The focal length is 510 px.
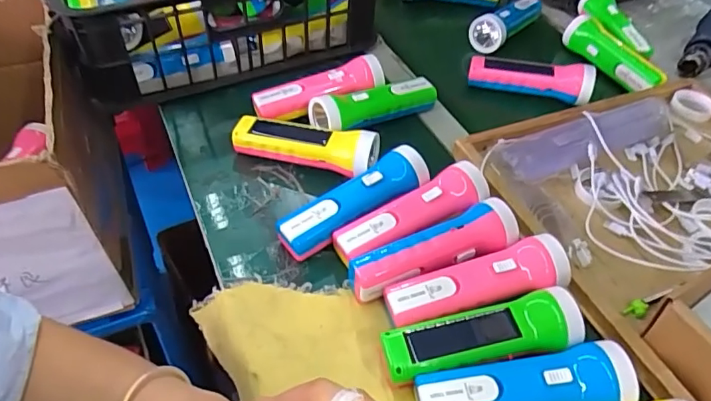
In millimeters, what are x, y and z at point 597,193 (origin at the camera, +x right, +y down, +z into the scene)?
(258, -8, 551)

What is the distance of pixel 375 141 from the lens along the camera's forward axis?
1.835 ft

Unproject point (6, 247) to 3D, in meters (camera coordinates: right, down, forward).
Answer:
(-0.344, 0.047, 0.505)

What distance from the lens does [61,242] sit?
530 millimetres

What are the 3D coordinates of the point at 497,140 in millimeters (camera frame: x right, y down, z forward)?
(167, -70, 607)

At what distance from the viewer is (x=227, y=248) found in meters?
0.52

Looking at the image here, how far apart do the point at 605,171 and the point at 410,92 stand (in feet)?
0.79

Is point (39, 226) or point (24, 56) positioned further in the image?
point (24, 56)

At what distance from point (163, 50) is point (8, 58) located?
24.5cm

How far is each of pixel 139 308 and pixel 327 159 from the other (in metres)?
0.32

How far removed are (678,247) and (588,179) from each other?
11.3 cm

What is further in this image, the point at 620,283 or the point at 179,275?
the point at 179,275

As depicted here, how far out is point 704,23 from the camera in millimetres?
793

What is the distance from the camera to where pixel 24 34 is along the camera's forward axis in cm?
68.1

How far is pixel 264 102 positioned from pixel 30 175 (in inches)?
10.14

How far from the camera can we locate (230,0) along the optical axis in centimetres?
61.3

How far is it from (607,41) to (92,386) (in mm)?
775

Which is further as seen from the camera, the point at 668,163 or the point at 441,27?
the point at 441,27

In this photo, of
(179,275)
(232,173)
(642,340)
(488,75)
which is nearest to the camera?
(642,340)

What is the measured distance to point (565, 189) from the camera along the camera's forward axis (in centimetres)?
57.6

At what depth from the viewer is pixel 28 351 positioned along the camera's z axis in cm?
34.4

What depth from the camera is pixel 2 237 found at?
0.50m

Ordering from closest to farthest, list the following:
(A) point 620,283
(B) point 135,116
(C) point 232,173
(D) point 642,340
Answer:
(D) point 642,340 → (A) point 620,283 → (C) point 232,173 → (B) point 135,116
